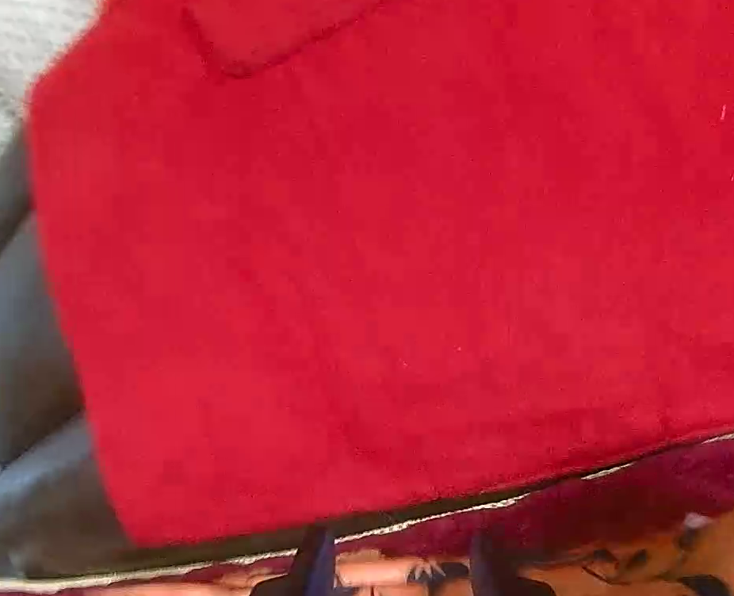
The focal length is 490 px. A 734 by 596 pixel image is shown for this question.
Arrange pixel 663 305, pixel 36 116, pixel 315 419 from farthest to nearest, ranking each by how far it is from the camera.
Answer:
pixel 36 116 → pixel 315 419 → pixel 663 305

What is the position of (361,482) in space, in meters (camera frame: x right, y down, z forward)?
(-0.003, 0.103, 0.259)

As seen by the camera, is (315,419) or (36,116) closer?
(315,419)

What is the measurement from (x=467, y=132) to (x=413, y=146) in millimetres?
28

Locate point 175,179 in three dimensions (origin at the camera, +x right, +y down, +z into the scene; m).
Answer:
(-0.126, -0.084, 0.302)

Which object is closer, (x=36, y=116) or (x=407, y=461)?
(x=407, y=461)

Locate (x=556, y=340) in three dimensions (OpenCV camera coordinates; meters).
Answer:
(0.088, 0.017, 0.215)

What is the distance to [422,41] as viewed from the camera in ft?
0.769

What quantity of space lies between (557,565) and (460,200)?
6.56 inches

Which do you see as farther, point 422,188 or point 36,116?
point 36,116

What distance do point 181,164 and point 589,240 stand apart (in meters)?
0.251

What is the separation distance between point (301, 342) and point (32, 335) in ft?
1.166

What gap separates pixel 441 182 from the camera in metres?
0.233

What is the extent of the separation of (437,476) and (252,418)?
116 mm

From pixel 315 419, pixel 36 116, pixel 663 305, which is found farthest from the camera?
pixel 36 116

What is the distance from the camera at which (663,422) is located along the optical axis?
0.195 metres

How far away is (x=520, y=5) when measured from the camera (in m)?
0.217

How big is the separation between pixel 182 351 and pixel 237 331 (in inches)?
1.83

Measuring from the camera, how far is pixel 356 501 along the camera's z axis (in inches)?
10.26

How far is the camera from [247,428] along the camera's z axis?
0.283 m

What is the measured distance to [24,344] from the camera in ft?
1.436

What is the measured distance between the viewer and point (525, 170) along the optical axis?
21.8 cm

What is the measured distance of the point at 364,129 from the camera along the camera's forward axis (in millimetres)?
248
